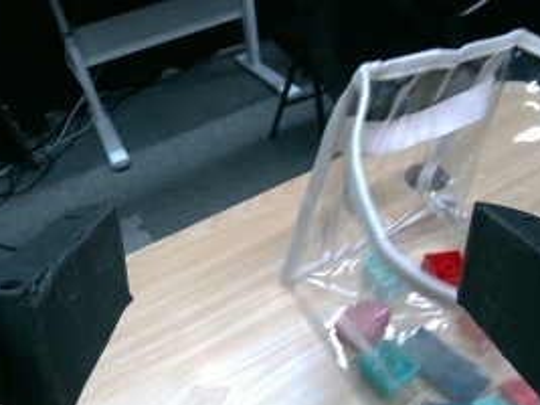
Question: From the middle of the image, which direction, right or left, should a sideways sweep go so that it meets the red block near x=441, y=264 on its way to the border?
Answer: right

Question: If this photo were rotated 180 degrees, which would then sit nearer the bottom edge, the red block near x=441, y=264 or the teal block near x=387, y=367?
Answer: the red block

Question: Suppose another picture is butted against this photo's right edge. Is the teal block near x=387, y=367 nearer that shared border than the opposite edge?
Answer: yes

